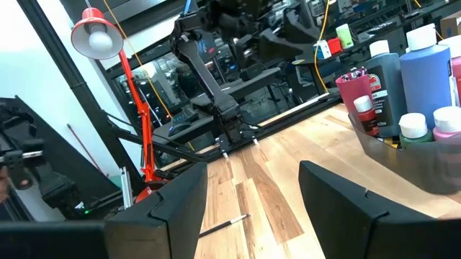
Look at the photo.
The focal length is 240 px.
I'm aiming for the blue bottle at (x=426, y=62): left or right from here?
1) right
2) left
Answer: 1) right
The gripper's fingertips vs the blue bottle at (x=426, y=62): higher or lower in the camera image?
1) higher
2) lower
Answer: 2) lower
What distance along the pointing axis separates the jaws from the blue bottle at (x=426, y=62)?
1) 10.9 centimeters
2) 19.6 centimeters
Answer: 2) 19.6 centimeters
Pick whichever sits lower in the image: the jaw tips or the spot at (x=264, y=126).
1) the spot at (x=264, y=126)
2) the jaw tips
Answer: 2) the jaw tips
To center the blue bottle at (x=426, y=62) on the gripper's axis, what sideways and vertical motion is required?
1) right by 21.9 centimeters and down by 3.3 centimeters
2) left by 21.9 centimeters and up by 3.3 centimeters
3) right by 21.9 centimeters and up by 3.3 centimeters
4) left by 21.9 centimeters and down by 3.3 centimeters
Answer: 3) right by 21.9 centimeters and up by 3.3 centimeters
